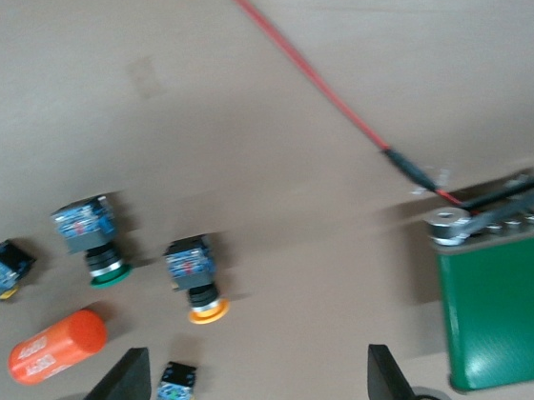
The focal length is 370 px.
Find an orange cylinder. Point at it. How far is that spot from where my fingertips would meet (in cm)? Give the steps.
Where the fingertips would meet: at (261, 354), depth ~ 16.4 cm
Orange cylinder: at (74, 338), depth ~ 34.9 cm
Ahead = object depth - fingertip depth = 34.9 - 16.4 = 18.5 cm
Right of the fingertips ~ -19.0 cm
Down from the fingertips ~ 5.6 cm
Total distance = sqrt(ahead**2 + right**2 + down**2) = sqrt(18.5**2 + (-19.0)**2 + 5.6**2) = 27.1 cm
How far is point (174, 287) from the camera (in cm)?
37.1
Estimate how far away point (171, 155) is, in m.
0.316
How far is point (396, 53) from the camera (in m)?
0.283
